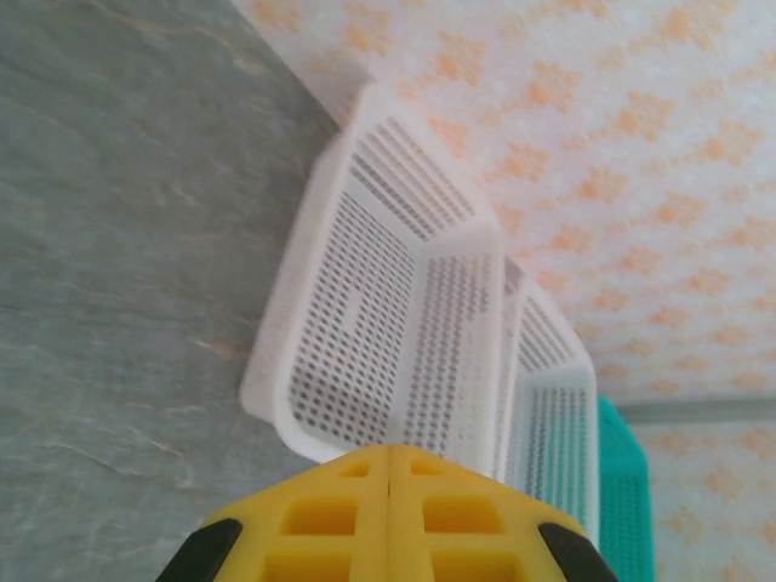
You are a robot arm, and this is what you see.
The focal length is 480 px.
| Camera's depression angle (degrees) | 38° |
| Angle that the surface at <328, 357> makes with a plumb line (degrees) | 89° |
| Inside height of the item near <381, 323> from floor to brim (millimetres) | 99 mm |
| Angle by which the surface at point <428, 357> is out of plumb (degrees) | 14° |
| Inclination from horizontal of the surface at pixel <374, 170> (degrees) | 72° |
